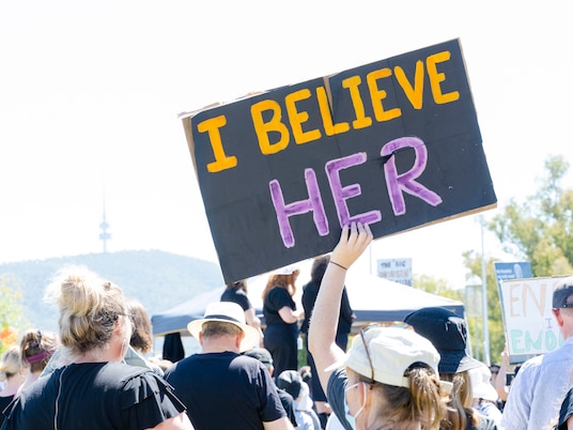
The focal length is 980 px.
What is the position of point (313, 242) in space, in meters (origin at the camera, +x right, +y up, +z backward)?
(0.12, -0.12, -4.17)

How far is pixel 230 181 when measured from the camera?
14.0ft

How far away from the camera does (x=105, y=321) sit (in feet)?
11.3

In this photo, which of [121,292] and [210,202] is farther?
[210,202]

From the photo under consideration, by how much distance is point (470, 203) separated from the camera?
4.27 m

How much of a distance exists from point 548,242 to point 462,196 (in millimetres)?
43082

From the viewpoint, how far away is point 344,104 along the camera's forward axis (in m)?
4.33

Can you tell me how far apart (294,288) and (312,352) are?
15.7ft

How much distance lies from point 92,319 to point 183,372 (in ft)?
6.32

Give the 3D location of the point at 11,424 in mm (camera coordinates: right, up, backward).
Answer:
(-1010, -767, -3540)

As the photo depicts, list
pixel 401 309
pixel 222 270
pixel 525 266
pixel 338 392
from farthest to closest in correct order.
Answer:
pixel 525 266, pixel 401 309, pixel 222 270, pixel 338 392

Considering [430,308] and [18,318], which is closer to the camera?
[430,308]

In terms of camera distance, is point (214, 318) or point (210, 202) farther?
point (214, 318)

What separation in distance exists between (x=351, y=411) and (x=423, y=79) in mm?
1953

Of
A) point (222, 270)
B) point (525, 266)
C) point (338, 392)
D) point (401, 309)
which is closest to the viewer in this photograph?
point (338, 392)

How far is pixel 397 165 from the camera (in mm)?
4292

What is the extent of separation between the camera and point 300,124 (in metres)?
4.30

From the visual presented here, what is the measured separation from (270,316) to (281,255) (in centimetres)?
436

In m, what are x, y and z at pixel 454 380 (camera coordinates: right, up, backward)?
(0.60, -0.59, -3.50)

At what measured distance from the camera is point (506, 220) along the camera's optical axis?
49268 mm

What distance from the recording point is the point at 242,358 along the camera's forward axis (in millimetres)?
5274

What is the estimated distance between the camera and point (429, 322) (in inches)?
146

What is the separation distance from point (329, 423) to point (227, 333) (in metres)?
0.92
